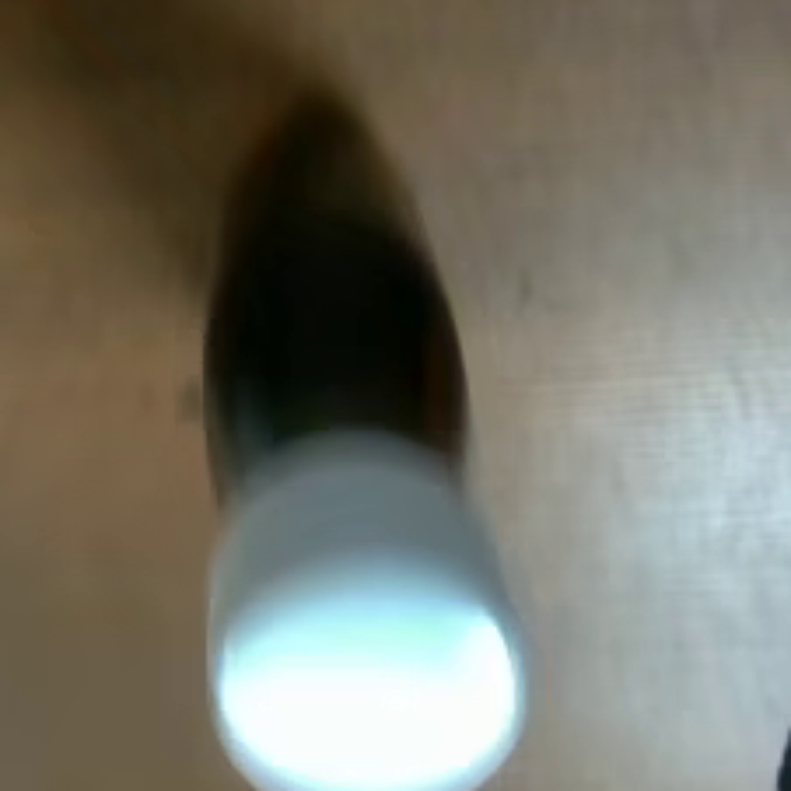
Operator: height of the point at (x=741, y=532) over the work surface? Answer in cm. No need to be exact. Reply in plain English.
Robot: Its height is 0 centimeters.
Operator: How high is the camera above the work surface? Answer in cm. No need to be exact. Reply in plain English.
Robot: The camera is at 19 centimeters.
